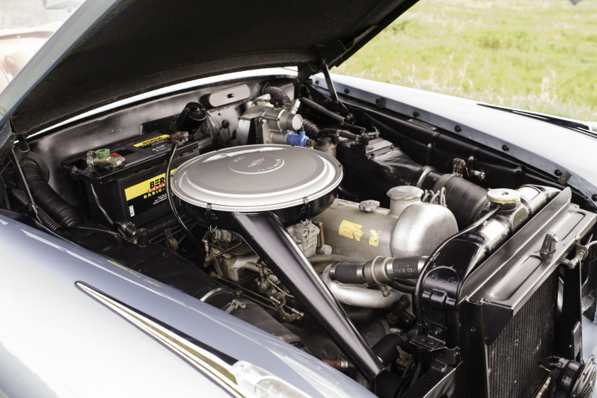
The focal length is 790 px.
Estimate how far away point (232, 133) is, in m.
2.075
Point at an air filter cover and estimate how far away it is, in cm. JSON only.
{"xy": [256, 178], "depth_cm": 158.5}
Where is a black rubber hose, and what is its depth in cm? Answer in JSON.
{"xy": [441, 247], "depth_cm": 140.3}
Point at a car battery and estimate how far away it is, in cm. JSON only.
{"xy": [130, 177], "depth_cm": 171.1}
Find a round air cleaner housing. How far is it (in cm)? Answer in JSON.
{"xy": [251, 217], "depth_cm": 149.0}
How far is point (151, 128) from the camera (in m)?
1.926
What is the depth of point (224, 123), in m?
2.059
